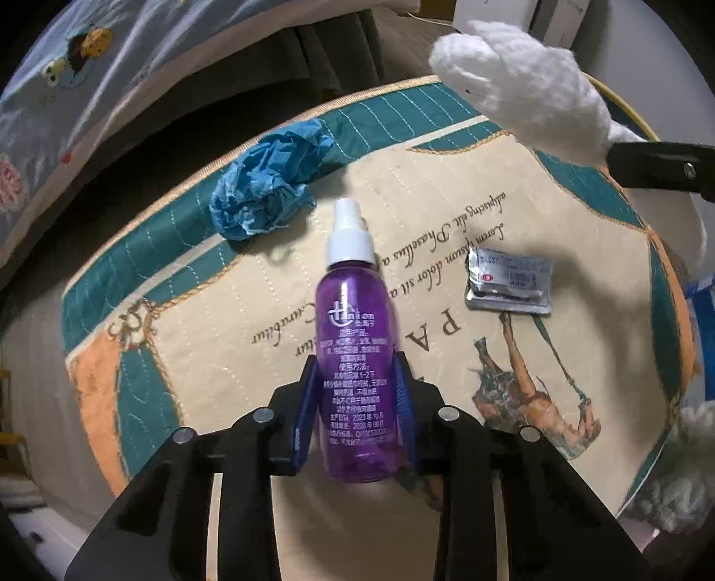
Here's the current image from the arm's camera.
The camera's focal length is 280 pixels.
From the lens, the crumpled blue wad seen at (268, 188) is about 11.9 centimetres away.
When the flat silver foil packet seen at (510, 282) and the printed rug seen at (447, 188) are compared by distance to the camera, the closer is the flat silver foil packet.
Of the spot at pixel (147, 368) and the purple spray bottle seen at (355, 353), the one nearer the lens is the purple spray bottle seen at (355, 353).
The spot at pixel (152, 449) has a depth from the camera of 11.0 centimetres.
From the viewpoint of this photo, the spot at pixel (548, 248) is 14.2 centimetres away.
Of the spot at pixel (386, 397) and the spot at pixel (540, 231), the camera is farther from the spot at pixel (540, 231).
